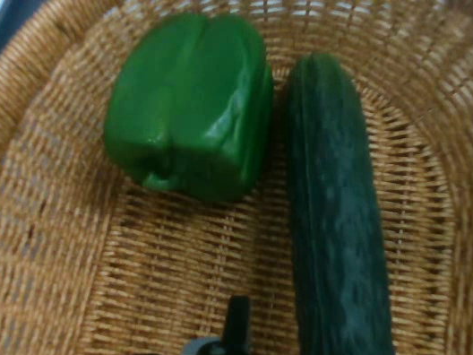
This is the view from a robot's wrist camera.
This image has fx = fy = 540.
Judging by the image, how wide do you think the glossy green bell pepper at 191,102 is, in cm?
About 7.2 cm
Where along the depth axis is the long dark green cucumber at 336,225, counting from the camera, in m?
About 0.213 m
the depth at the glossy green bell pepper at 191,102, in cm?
About 22.6 cm
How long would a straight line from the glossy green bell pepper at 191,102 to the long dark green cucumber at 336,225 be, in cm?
About 7.9 cm
